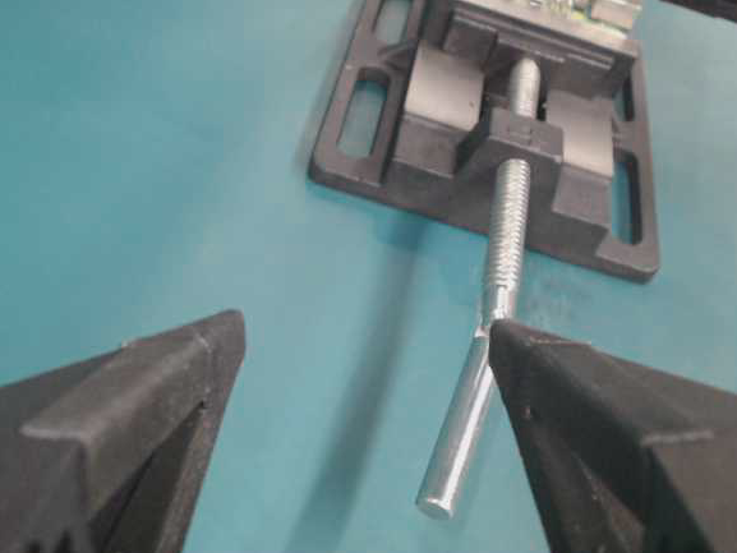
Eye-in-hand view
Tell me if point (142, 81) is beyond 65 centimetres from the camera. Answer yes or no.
No
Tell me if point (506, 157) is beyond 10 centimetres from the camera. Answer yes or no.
Yes
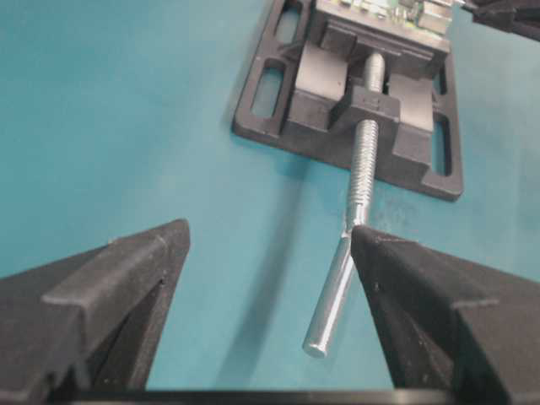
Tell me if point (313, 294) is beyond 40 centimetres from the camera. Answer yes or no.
No
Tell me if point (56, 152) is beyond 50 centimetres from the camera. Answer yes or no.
No
